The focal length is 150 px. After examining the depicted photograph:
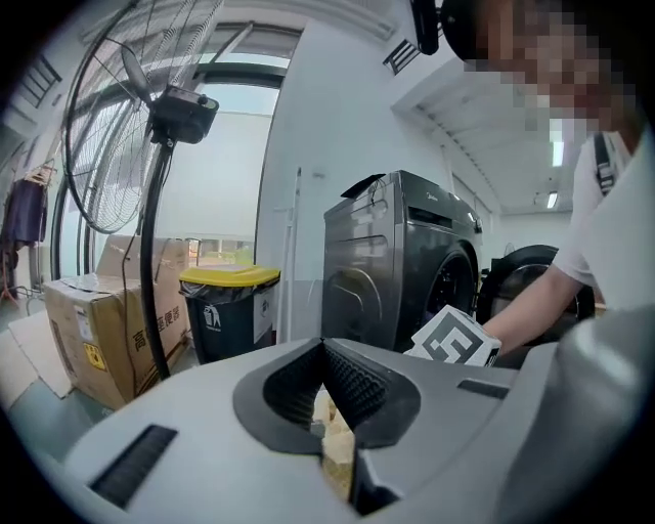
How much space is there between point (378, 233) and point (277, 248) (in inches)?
25.62

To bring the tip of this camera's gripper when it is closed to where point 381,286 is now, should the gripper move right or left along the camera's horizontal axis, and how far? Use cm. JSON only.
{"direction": "right", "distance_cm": 13.0}

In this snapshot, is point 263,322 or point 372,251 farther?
point 263,322

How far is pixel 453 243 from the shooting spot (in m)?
0.375

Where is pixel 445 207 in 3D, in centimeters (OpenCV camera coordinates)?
(33.2, -15.6, 35.4)

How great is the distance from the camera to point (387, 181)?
1.131 feet

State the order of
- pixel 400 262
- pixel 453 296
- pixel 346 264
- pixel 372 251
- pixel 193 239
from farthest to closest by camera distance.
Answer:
pixel 193 239
pixel 453 296
pixel 346 264
pixel 372 251
pixel 400 262

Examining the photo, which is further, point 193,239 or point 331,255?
point 193,239

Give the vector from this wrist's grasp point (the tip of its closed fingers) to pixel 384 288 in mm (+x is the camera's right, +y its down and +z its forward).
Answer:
(134, 7, 253)

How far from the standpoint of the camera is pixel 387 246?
35.4 cm

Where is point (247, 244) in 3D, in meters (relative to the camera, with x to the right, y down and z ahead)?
(-0.577, -0.142, 1.057)

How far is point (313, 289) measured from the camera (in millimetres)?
772

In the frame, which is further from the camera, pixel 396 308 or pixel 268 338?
pixel 268 338

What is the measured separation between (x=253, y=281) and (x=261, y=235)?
0.402 m

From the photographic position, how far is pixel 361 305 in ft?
1.475

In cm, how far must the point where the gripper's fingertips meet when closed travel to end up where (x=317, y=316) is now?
71.3

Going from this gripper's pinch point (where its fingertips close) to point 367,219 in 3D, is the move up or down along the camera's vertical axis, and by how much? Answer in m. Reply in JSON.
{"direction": "up", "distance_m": 0.179}

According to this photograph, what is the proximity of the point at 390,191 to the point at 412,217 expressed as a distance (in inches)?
3.29

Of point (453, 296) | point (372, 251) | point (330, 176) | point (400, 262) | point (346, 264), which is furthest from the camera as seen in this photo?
point (330, 176)

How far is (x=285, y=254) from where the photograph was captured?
0.571 m

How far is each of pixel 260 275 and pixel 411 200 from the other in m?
0.577

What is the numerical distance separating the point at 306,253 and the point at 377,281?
2.072 feet

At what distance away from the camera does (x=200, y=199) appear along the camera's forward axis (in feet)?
2.986

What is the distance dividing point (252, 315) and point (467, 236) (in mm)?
819

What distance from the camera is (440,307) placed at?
0.643 metres

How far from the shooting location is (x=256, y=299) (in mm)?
566

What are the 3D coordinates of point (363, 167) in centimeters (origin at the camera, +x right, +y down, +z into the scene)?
(29.6, -75.5, 108.3)
